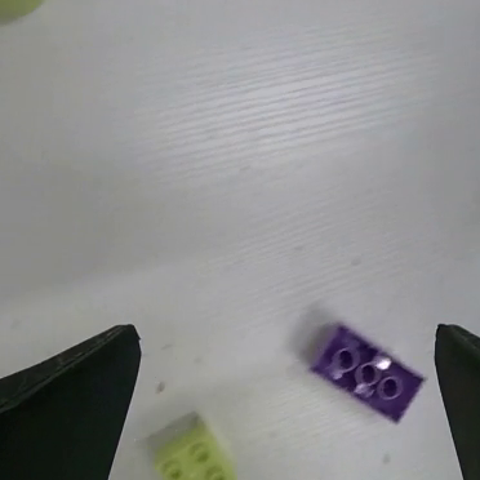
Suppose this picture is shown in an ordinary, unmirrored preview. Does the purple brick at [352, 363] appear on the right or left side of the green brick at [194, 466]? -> Right.
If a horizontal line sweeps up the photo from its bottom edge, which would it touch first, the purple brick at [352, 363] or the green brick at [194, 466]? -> The green brick.
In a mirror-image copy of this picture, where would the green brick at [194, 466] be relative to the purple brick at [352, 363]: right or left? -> Right.
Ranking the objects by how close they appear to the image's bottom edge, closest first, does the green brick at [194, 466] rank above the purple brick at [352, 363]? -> Yes.
